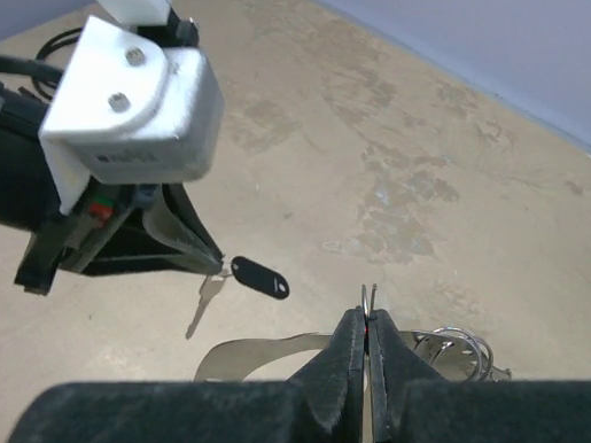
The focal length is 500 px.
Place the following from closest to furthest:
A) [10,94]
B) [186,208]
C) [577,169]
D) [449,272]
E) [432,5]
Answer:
[10,94] < [186,208] < [449,272] < [577,169] < [432,5]

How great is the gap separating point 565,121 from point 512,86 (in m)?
0.087

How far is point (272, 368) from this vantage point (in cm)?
44.9

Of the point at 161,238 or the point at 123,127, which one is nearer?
the point at 123,127

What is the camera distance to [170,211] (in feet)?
0.852

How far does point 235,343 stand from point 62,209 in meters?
0.285

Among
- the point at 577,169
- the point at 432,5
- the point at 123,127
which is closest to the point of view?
the point at 123,127

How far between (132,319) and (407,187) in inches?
12.39

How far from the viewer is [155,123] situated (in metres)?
0.164

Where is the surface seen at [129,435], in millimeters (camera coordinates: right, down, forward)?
(-11, 14, 34)

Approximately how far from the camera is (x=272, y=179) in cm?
57.2

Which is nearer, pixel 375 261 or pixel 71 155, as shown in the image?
pixel 71 155

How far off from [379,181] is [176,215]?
0.335 meters

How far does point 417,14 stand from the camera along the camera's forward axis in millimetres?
706

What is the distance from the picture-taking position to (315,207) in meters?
0.549

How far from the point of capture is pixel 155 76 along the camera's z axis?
166 mm

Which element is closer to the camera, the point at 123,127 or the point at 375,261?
the point at 123,127

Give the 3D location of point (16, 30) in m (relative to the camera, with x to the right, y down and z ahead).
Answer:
(-0.376, -0.262, 0.742)

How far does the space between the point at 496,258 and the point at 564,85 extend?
0.276 metres

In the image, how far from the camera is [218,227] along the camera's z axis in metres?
0.535

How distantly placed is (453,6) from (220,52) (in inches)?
12.90

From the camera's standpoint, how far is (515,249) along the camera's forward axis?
510mm

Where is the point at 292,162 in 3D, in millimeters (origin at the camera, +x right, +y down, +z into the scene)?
(-2, -69, 588)
